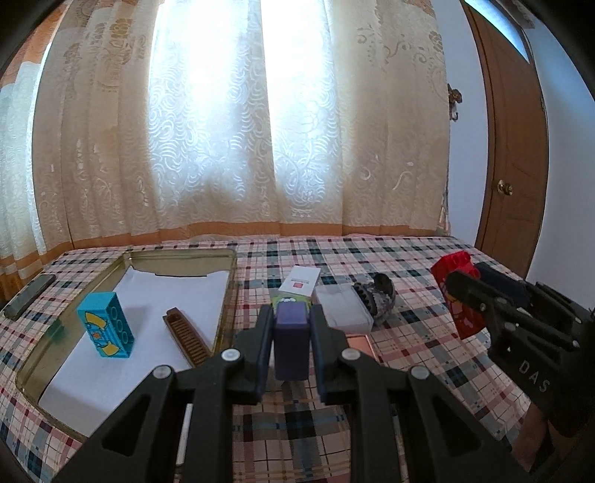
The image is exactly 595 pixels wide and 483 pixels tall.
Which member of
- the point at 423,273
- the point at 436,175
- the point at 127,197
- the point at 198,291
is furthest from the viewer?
the point at 436,175

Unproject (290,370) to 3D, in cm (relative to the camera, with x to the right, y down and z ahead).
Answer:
(0.0, 6.5, 11.5)

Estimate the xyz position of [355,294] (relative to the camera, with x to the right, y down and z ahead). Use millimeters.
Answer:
(81, 50, 273)

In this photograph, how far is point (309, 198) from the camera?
1.588 feet

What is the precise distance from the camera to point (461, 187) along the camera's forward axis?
583 millimetres

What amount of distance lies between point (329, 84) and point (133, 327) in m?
0.53

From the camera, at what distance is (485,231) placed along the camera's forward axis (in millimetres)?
682

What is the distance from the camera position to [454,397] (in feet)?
0.16

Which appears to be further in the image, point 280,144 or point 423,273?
point 280,144

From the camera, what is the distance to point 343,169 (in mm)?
467

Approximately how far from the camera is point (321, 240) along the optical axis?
502 millimetres

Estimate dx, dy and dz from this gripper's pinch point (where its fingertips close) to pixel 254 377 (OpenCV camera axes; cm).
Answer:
(-1.2, 0.8, -6.0)

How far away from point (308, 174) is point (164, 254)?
1.048 ft

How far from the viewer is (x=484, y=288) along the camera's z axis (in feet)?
0.33

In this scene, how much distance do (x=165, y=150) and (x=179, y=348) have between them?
1.276 feet

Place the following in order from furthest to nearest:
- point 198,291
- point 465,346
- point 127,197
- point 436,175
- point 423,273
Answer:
point 436,175 > point 127,197 > point 423,273 > point 198,291 > point 465,346

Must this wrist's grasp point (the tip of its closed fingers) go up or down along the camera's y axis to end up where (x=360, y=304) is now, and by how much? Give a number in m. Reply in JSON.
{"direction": "down", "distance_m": 0.024}

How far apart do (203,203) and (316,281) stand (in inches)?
13.00

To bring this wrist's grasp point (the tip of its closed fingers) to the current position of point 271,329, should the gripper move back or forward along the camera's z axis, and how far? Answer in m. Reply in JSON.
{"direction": "back", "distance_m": 0.027}

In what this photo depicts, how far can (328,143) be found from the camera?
0.42 m

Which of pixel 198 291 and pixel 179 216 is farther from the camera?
pixel 179 216

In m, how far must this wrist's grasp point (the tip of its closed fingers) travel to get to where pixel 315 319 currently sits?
0.03

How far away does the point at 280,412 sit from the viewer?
15.0 cm

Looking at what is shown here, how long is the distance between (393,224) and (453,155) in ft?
1.13

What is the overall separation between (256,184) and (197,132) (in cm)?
18.2

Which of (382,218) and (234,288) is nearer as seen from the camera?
(234,288)

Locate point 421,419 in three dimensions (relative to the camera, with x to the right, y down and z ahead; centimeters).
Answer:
(3.8, 4.8, 4.4)
